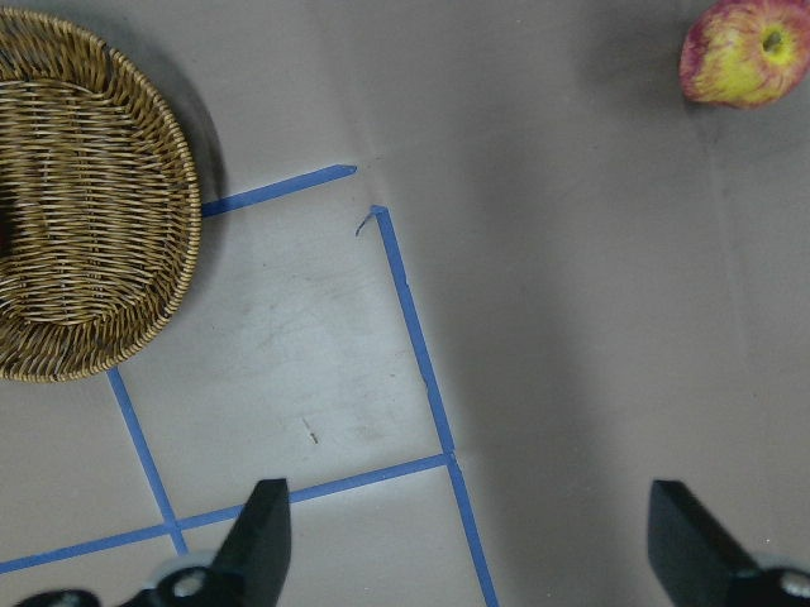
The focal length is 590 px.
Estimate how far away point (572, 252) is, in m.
0.427
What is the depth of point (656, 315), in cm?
43.5
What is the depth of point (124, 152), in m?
0.413
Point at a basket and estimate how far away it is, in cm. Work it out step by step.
Position in the image: (99, 192)
Opposite edges: (99, 39), (99, 371)
Span in pixels = 371 - 39 = 332 px
Actual span: about 21.7 cm
Distance from the camera = focal length * actual span / span in pixels = 590 * 21.7 / 332 = 38.6 cm
